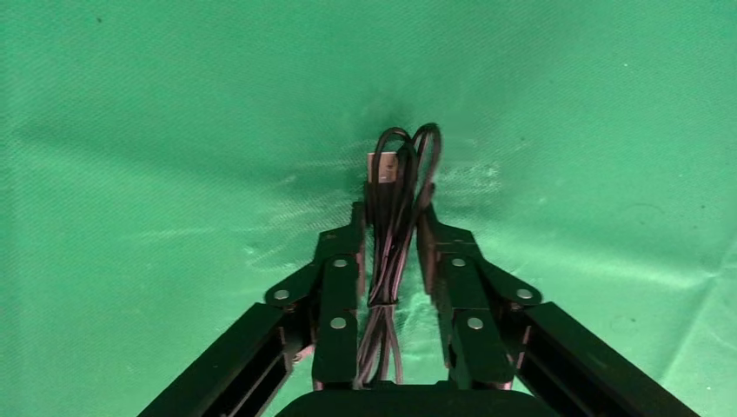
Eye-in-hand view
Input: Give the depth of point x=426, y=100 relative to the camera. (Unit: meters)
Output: Around 0.165 m.
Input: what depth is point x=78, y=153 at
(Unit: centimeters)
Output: Around 15.4 cm.
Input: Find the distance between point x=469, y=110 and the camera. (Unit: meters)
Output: Around 0.169 m.
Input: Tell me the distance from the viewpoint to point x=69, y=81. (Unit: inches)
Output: Around 5.7 in.
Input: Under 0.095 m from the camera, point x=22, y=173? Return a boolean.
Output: False
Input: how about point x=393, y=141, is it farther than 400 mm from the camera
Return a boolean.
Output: False
